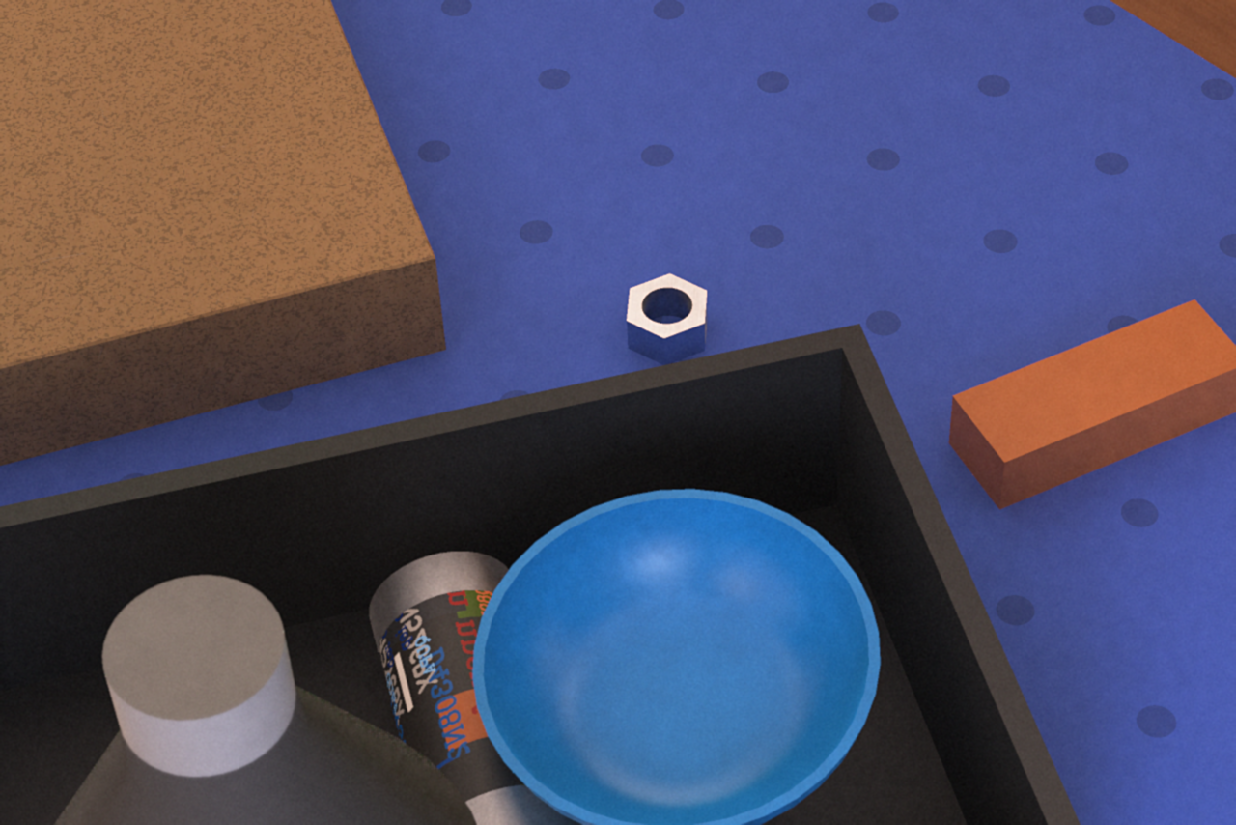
farther from lens, the bowl seen at (x=676, y=662) or pixel (x=556, y=334):
pixel (x=556, y=334)
pixel (x=114, y=479) camera distance (cm):
90
the block seen at (x=1095, y=404) depth (from camera) (cm):
88
camera-to-nut seen at (x=667, y=302) distance (cm):
94
pixel (x=842, y=631) depth value (cm):
77
